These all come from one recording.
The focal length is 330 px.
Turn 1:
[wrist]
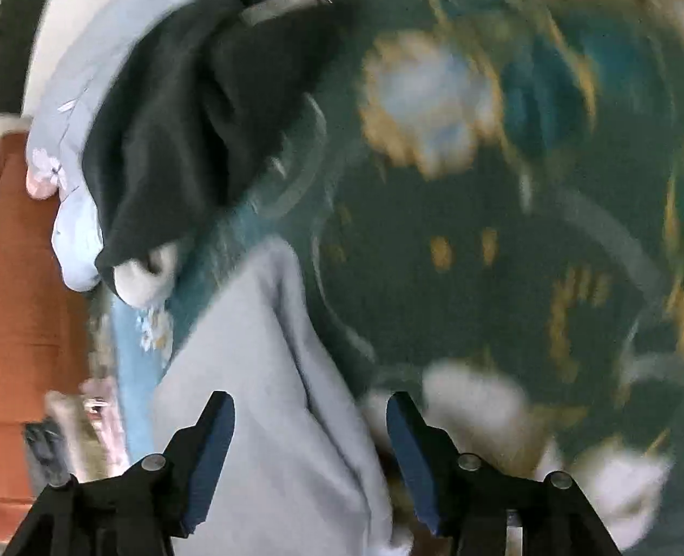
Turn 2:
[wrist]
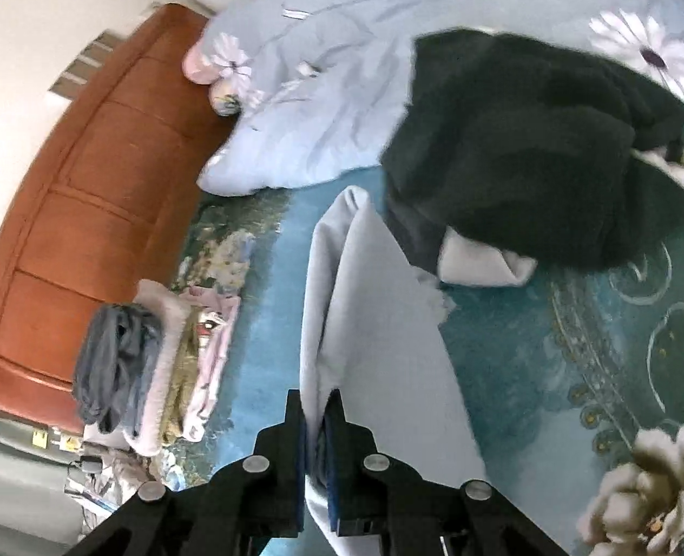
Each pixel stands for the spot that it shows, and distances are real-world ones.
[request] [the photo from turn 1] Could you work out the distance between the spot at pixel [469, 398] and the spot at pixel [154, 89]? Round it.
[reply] 40 cm
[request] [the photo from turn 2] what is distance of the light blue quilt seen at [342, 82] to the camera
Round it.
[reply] 54 cm
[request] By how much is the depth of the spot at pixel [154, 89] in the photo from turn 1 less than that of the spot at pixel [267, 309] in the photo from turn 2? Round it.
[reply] 29 cm
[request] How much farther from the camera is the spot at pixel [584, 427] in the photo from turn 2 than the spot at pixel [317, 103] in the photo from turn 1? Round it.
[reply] 3 cm
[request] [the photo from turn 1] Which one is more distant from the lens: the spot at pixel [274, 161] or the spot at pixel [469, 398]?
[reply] The spot at pixel [274, 161]
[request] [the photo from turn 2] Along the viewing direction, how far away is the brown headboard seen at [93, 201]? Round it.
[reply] 79 cm
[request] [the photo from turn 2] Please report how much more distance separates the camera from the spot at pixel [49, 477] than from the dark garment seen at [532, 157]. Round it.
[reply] 39 cm
